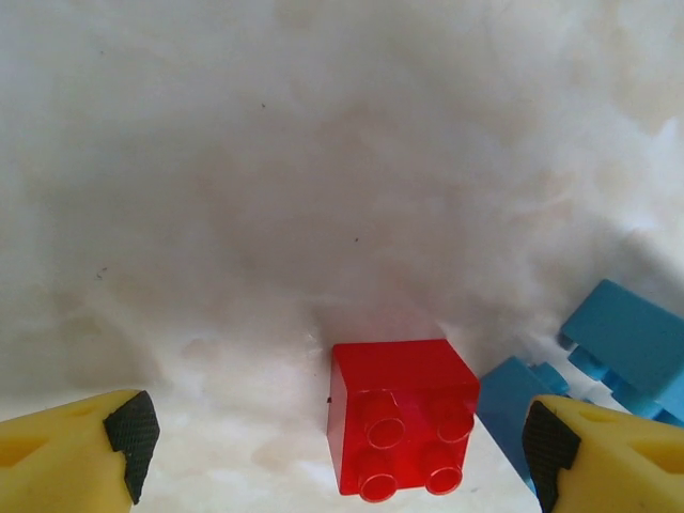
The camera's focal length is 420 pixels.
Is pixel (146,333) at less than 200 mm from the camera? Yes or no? Yes
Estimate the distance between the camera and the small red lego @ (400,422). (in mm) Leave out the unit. 93
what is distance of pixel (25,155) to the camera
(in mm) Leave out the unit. 80
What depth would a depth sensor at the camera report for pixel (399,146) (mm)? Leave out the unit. 93
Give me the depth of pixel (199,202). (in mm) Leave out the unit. 90
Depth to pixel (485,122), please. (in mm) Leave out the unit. 94
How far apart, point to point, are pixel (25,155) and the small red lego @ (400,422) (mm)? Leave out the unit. 94
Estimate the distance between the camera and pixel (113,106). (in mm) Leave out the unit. 80
